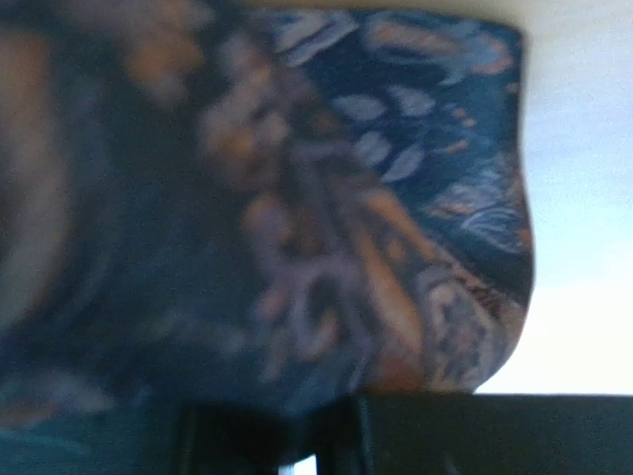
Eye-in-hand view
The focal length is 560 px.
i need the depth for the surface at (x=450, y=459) 3 cm, roughly.
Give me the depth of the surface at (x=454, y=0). I'd estimate 6 cm.
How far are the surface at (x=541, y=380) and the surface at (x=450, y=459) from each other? I get 17 cm.
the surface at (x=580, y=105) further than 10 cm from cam Nope
